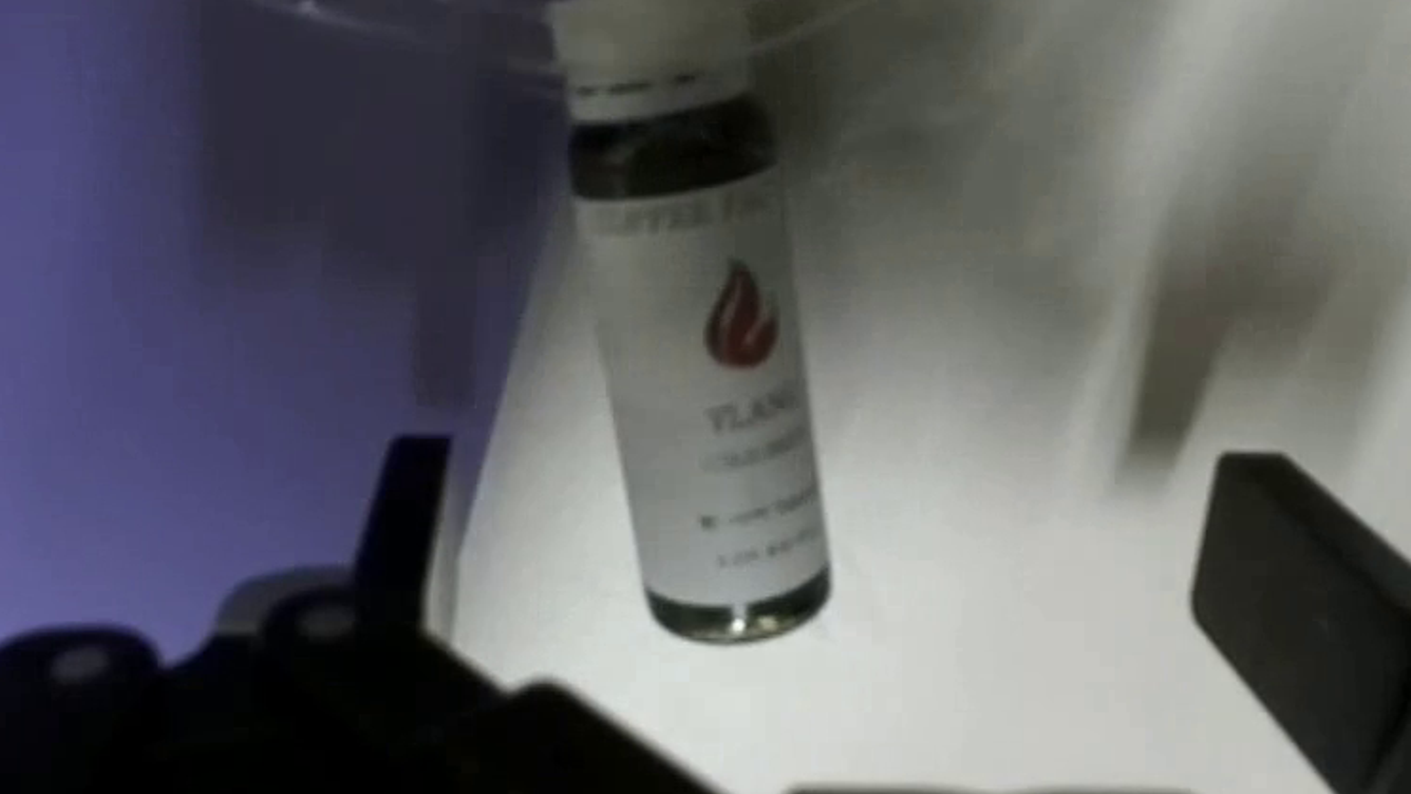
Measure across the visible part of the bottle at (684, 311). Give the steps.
Actual size ≈ 2.2 cm
Edge pixels: (599, 323), (792, 296)
Size in the image = sqrt((792 - 599)^2 + (323 - 296)^2) = 195 px
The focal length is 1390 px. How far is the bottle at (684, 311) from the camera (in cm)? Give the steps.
Distance from the camera = focal length * actual size / size in the image = 1390 * 2.2 / 195 = 15.7 cm
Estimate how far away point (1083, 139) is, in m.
0.17
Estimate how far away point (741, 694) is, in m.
0.20
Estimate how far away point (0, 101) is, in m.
0.17
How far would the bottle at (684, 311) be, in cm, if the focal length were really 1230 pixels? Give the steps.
Distance from the camera = focal length * actual size / size in the image = 1230 * 2.2 / 195 = 13.9 cm
